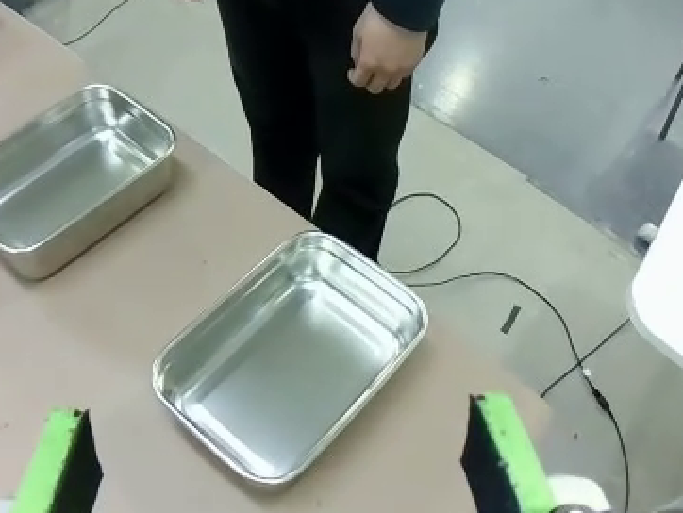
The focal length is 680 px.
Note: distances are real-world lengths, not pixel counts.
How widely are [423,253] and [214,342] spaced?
1220 mm

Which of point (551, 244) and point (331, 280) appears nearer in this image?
point (331, 280)

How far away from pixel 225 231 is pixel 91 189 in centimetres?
13.5

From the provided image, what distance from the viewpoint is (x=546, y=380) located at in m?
1.509

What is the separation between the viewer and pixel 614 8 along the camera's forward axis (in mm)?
2482

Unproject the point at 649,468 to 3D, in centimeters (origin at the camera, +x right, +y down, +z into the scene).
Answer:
(70.4, 47.4, 138.6)

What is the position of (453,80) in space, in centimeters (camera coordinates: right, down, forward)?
(36.4, -55.2, 209.8)

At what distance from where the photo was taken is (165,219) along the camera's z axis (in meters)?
0.586

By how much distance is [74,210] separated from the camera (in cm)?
58.0

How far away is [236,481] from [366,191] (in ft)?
2.714

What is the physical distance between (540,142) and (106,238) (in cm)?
164.7

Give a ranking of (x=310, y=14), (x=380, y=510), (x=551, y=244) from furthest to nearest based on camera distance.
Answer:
(x=551, y=244) > (x=310, y=14) > (x=380, y=510)

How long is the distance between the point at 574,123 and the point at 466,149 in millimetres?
416

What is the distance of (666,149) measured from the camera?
202.9 cm

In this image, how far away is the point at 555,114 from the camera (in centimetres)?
205.5

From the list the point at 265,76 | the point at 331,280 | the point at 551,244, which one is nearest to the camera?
the point at 331,280

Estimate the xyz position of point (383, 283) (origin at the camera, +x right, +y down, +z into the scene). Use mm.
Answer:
(33, 21, 521)

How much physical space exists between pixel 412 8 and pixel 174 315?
44.1 centimetres

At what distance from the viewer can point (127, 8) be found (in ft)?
7.315

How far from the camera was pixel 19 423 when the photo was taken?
0.462m

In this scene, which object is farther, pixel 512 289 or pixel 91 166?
pixel 512 289

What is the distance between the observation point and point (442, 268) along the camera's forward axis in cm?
166.3

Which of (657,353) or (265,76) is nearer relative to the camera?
(265,76)
